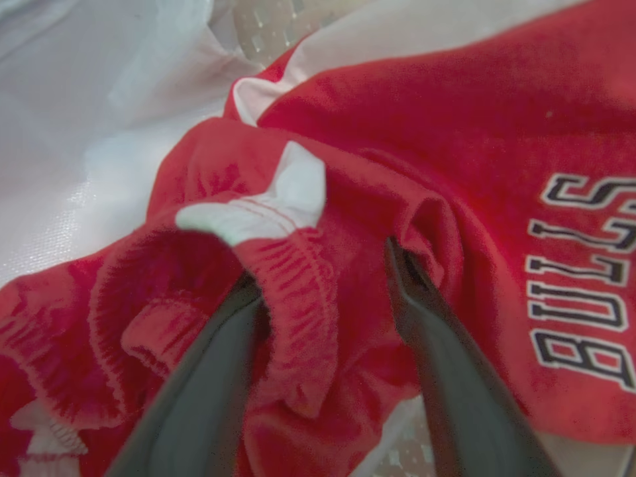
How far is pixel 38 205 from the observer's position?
130 millimetres

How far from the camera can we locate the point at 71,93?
0.382 ft

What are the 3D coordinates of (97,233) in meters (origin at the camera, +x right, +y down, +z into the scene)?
(-0.096, -0.002, 0.141)

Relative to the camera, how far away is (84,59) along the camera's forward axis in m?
0.11

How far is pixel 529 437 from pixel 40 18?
164 mm

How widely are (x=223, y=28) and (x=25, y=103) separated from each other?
0.241 feet

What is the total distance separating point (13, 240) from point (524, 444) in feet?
0.58

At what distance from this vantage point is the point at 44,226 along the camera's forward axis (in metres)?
0.13

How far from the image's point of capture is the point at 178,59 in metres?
0.12

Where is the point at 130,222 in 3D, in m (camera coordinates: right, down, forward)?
(-0.084, -0.007, 0.145)

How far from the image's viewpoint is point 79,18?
99mm

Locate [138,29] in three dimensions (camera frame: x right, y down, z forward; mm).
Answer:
(-62, -72, 107)

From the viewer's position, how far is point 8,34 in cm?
9.0

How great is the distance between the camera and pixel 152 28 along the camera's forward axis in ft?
0.35

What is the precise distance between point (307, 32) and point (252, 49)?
0.081 feet

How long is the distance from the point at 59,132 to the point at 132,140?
27mm

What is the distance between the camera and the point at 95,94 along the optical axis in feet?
0.40

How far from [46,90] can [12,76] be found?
0.01m
